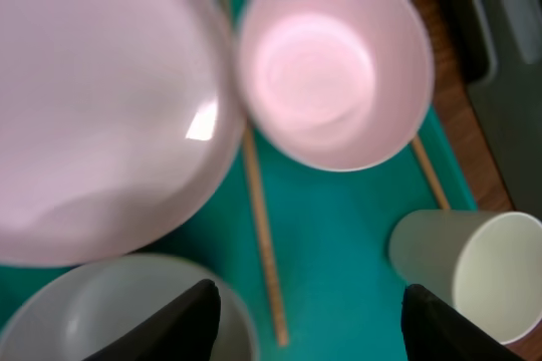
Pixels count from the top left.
the plate near (90, 130) range from camera - 18.9 cm
hand lateral shift for the plate near (90, 130) - left 12.9 cm
Fingers up or down in cam image for the plate near (90, 130) - up
